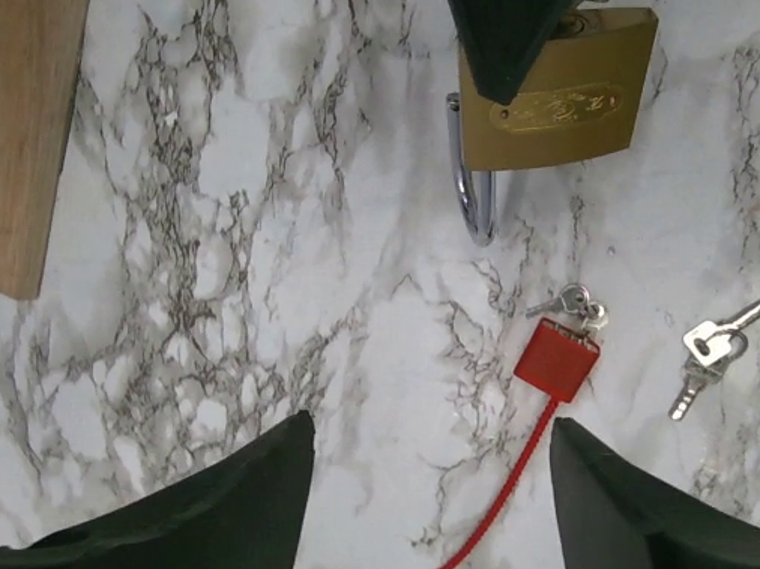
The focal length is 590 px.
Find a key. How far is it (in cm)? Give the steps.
Location: (709, 344)
Edge pixels: (725, 320), (738, 355)
Size in pixels = √((738 - 725)² + (355 - 320)²) = 37 px
Actual size ≈ 1.9 cm
Distance from the camera = focal length · actual size / size in pixels = 590 · 1.9 / 37 = 30.3 cm
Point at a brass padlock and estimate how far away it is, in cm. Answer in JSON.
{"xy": [571, 111], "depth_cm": 20.9}
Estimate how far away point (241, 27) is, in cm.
30.3
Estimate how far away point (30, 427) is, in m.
0.393
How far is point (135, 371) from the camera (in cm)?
36.5
